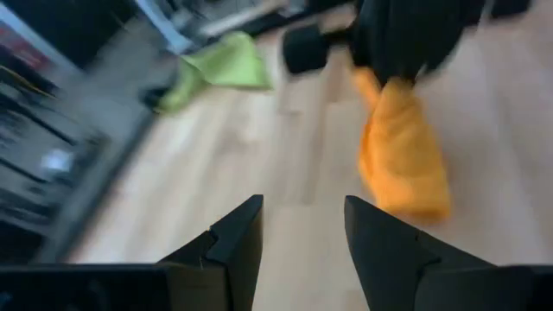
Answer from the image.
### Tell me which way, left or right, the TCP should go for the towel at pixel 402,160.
Right.

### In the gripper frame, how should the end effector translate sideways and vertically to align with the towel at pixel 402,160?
0.090 metres to the right, 0.024 metres down.

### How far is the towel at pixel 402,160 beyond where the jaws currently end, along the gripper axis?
Approximately 0.118 metres.

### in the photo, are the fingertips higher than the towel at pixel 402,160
No.

